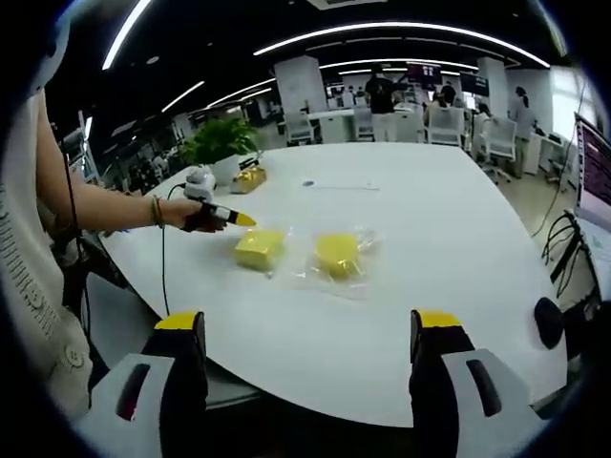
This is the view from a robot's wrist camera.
Depth difference? the potted plant at (221,140) vs. the spot at (358,212). Give it in meters. 0.273 m
The spot at (299,136) or the squarer block at (259,248), farther from camera? the spot at (299,136)
Need to know the nearer one: the spot at (182,177) or the white table at (421,248). the white table at (421,248)
I want the one farther from the camera, the spot at (167,276) or the spot at (373,317). the spot at (167,276)
How far is the squarer block at (259,248) away from the potted plant at (221,140), in meters? 0.636 m
How far away from the viewer does the spot at (183,293) sit, in meters? 0.375 m
Distance of the spot at (418,260) from camera < 0.1 m? no
Checking: how far is the white table at (421,248) from the spot at (182,177), in meters? 1.624 m
